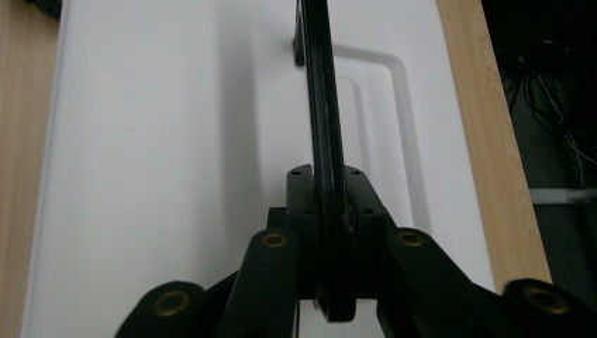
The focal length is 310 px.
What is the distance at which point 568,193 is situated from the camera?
1339mm

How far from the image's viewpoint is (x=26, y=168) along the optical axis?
211mm

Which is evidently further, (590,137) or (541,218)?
(590,137)

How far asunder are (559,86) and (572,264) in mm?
882

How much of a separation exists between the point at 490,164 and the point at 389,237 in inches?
14.29

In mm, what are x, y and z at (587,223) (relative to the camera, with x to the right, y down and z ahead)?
(1333, 244, 1393)

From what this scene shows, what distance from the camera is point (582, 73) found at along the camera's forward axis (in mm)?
1548

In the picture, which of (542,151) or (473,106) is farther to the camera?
(542,151)

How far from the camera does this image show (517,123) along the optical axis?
138.9cm

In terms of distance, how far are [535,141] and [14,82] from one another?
1.770m

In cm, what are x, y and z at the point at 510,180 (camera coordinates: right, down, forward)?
(26.1, 1.3, 37.2)

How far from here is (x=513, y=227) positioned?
35.6 centimetres

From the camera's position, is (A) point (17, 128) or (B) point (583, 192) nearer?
(A) point (17, 128)

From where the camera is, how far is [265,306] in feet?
0.174

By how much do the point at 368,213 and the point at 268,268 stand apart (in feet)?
0.100

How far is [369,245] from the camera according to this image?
0.078 metres

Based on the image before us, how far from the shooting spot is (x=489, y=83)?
398 millimetres

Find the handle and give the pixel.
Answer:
[320, 106]

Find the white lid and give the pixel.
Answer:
[162,162]
